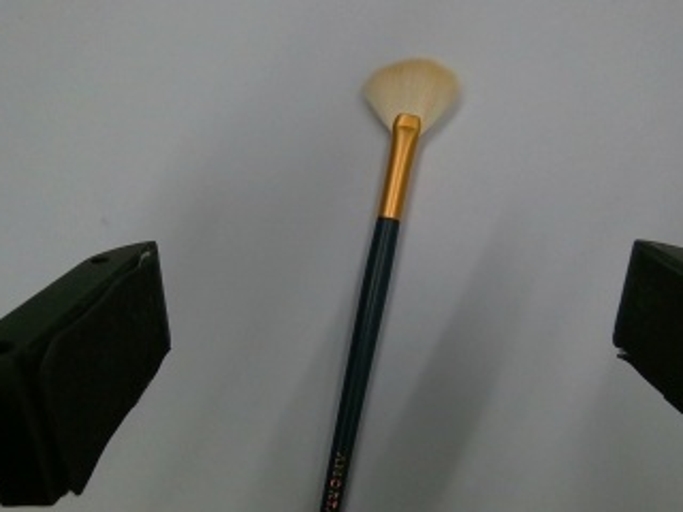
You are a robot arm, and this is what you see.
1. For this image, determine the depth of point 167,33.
17.0 cm
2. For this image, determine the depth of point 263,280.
14.9 cm
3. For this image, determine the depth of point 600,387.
13.3 cm
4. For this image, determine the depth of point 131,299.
8.0 cm
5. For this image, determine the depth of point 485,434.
13.4 cm
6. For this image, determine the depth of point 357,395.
13.7 cm
